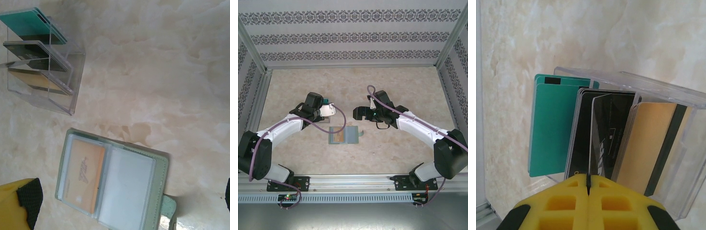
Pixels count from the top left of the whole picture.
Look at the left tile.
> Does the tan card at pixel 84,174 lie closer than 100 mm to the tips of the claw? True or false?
false
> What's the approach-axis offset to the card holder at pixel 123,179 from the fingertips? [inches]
4 in
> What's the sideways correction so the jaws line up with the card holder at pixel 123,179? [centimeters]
left by 1 cm
